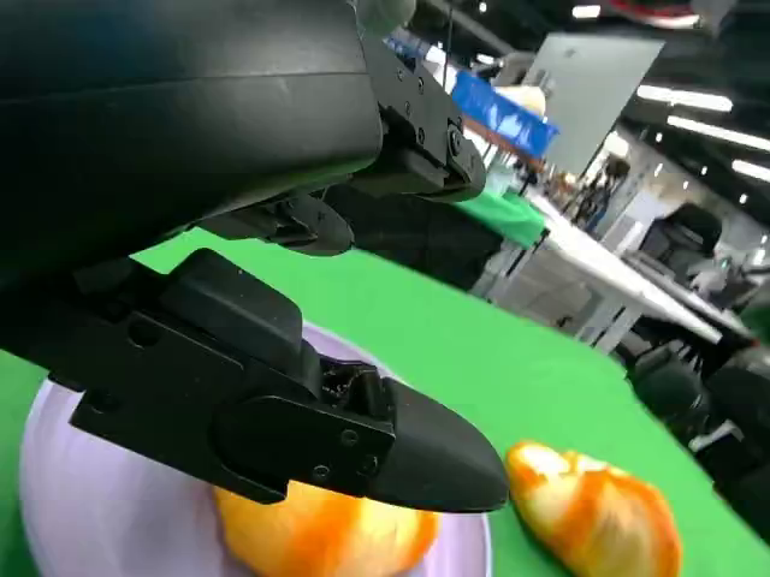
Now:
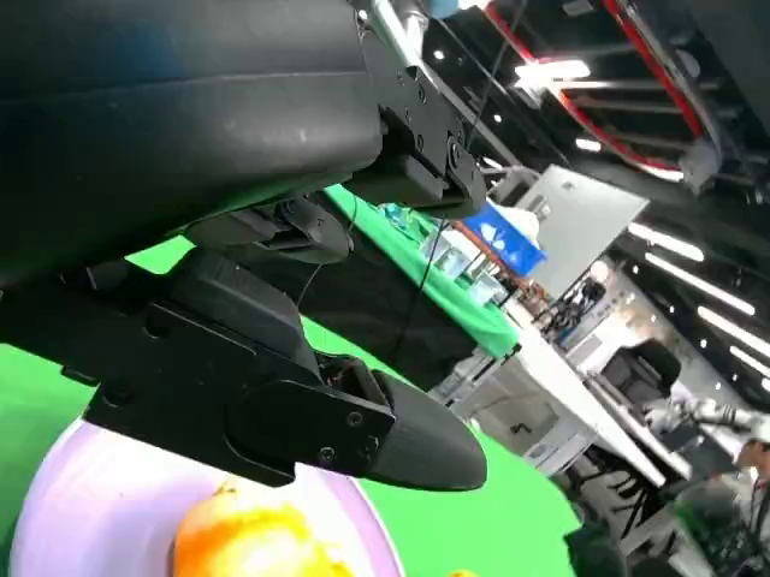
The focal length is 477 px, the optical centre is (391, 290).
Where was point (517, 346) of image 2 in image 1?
[546, 231]
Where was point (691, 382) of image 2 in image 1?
[735, 240]
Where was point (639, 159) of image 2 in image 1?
[645, 11]
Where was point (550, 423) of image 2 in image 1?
[593, 306]
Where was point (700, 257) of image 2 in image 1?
[729, 107]
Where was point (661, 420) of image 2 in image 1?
[708, 283]
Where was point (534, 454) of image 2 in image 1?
[584, 338]
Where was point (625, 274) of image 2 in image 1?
[647, 145]
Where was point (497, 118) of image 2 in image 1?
[482, 7]
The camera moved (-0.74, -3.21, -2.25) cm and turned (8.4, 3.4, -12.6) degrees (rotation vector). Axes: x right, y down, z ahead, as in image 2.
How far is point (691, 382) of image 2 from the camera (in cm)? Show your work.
In image 1: (735, 240)
Lens distortion: small
Without the rotation = (735, 240) rotated by (-8.4, -3.4, 12.6) degrees = (691, 381)
Shift in y = 381 − 382 = -1 px, too small to triangulate
Depth ≈ 526.3 cm
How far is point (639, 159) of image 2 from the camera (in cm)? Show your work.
In image 1: (645, 11)
Lens distortion: small
Without the rotation = (645, 11) rotated by (-8.4, -3.4, 12.6) degrees = (638, 156)
Shift in y = 156 − 159 = -3 px, too small to triangulate
Depth ≈ 557.0 cm
